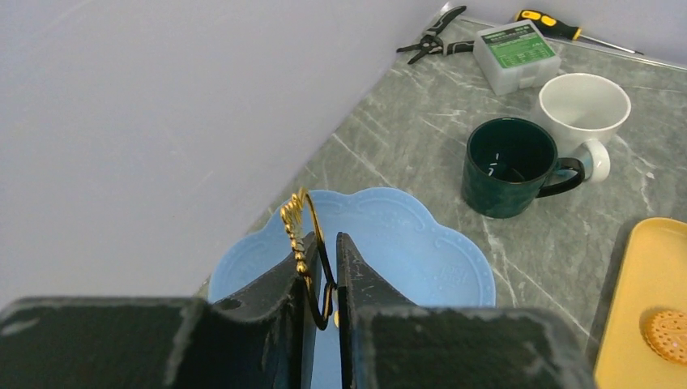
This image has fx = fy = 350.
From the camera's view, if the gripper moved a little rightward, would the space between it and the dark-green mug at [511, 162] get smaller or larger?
smaller
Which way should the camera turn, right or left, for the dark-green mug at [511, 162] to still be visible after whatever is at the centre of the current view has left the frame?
right
